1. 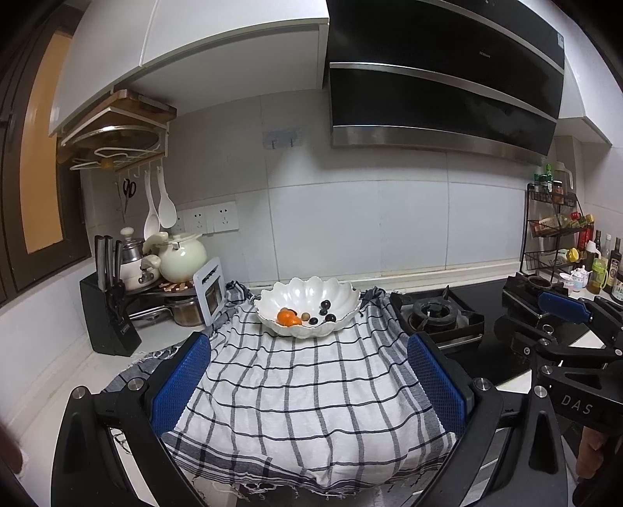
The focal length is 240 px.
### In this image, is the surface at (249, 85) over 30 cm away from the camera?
Yes.

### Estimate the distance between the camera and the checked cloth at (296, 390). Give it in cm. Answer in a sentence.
The distance from the camera to the checked cloth at (296, 390) is 40.1 cm.

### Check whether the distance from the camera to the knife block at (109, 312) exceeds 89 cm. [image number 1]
No.

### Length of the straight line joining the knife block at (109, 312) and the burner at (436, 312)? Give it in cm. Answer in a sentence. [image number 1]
Taking depth into account, the knife block at (109, 312) and the burner at (436, 312) are 81.2 cm apart.

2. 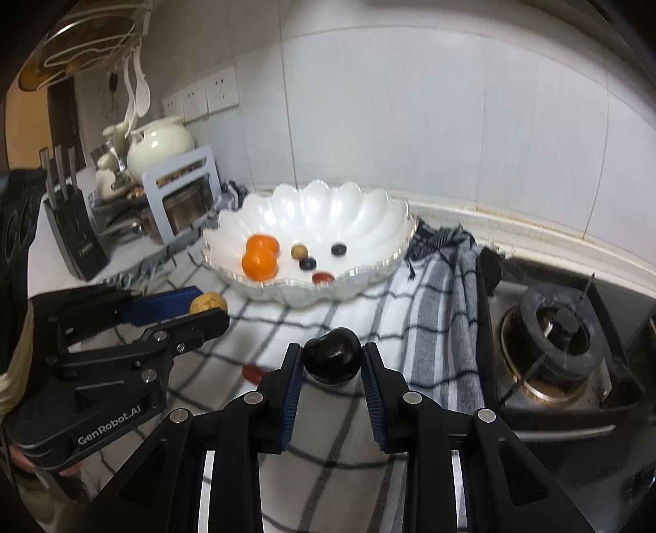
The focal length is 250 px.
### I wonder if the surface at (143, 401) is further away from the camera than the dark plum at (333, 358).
No.

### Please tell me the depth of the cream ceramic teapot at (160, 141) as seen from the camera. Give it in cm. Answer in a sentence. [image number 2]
The camera is separated from the cream ceramic teapot at (160, 141) by 34.6 cm.

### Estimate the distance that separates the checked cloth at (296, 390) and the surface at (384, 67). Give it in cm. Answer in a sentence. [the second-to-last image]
The checked cloth at (296, 390) and the surface at (384, 67) are 72.9 cm apart.

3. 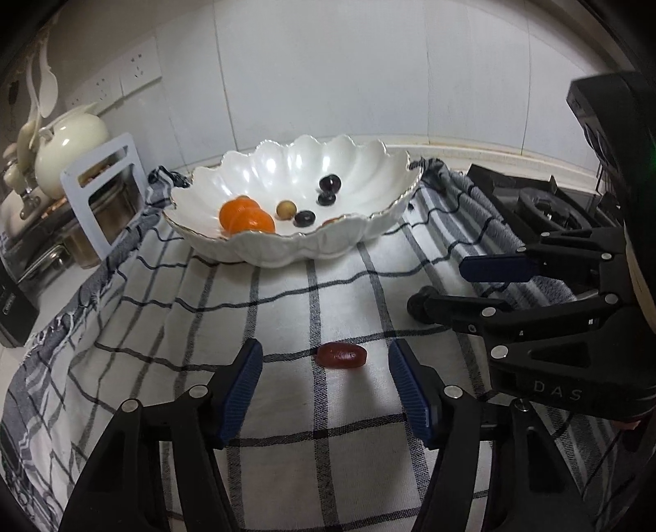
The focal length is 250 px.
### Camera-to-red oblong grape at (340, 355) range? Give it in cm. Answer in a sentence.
The red oblong grape at (340, 355) sits 15.3 cm from the camera.

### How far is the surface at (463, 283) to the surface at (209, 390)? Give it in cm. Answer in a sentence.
From the surface at (463, 283) to the surface at (209, 390) it is 20.6 cm.

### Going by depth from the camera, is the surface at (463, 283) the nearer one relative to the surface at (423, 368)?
No.

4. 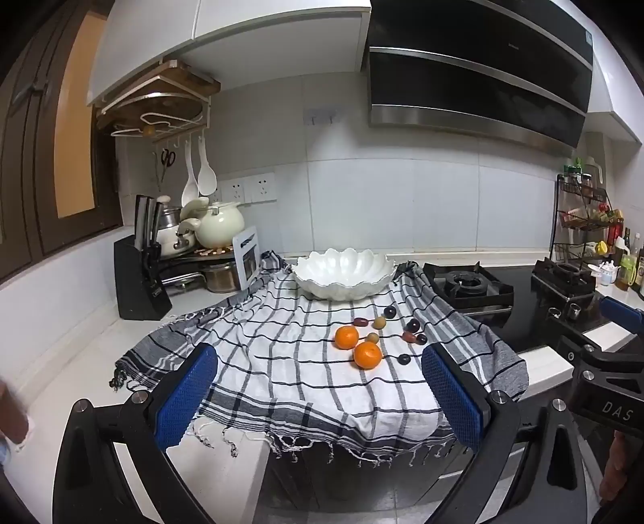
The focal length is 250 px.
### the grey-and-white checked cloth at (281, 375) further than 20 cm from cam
Yes.

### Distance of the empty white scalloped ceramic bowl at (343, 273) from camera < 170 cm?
Yes.

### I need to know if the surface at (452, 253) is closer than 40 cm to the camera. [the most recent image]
No.

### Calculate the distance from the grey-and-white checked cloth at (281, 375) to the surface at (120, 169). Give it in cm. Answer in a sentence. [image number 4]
The distance from the grey-and-white checked cloth at (281, 375) to the surface at (120, 169) is 87.8 cm.

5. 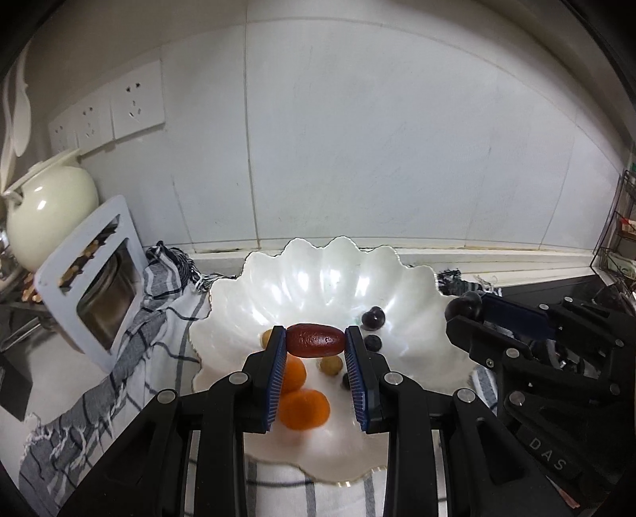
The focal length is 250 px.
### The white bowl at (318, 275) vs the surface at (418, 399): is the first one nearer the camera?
No.

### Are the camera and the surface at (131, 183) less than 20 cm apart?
No.

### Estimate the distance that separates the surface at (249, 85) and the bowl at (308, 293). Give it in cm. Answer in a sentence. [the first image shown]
Between the surface at (249, 85) and the bowl at (308, 293), the distance is 63.6 cm.

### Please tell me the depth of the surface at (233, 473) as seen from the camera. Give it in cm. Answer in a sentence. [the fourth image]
The image puts the surface at (233, 473) at a depth of 21.0 cm.

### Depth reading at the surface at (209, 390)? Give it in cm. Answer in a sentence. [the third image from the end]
Judging by eye, the surface at (209, 390) is 7.4 cm from the camera.

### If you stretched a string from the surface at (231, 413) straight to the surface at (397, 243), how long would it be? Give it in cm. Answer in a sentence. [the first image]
The actual distance between the surface at (231, 413) and the surface at (397, 243) is close to 66.4 cm.

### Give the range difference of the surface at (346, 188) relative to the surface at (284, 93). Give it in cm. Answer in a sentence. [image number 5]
Relative to the surface at (284, 93), the surface at (346, 188) is further back by 8.0 cm.

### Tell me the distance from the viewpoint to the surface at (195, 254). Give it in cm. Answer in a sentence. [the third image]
The distance from the camera to the surface at (195, 254) is 25.4 cm.

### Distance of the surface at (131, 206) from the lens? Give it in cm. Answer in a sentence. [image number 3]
The depth of the surface at (131, 206) is 33.2 cm.

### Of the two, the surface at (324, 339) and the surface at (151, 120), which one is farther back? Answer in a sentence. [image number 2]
Comparing the surface at (151, 120) and the surface at (324, 339), the more distant object is the surface at (151, 120).

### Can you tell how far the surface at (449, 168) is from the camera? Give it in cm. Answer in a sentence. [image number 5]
The camera's distance to the surface at (449, 168) comes out to 27.9 cm.

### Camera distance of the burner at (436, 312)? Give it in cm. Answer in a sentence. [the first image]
The z-distance from the camera to the burner at (436, 312) is 51.0 cm.

